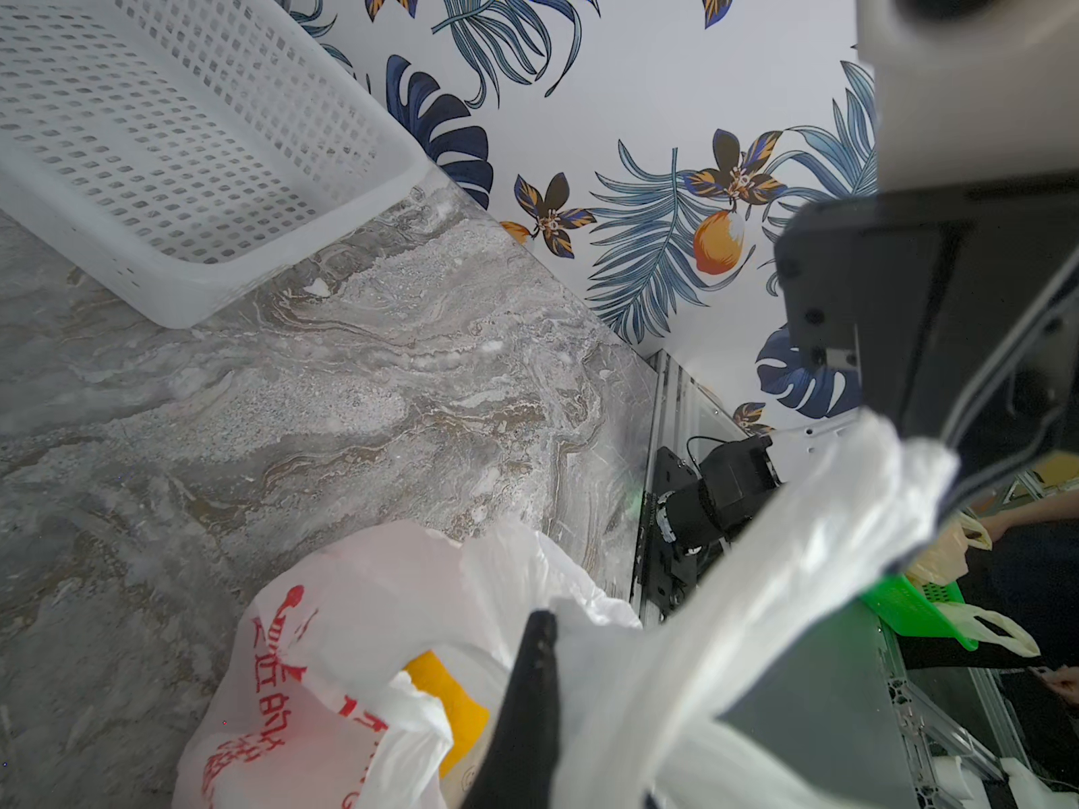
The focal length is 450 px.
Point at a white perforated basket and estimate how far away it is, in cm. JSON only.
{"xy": [164, 130], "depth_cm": 37.5}
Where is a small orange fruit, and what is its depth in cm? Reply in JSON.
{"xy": [717, 240], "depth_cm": 64.7}
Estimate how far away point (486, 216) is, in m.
0.63
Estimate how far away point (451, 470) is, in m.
0.39
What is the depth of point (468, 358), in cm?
47.2
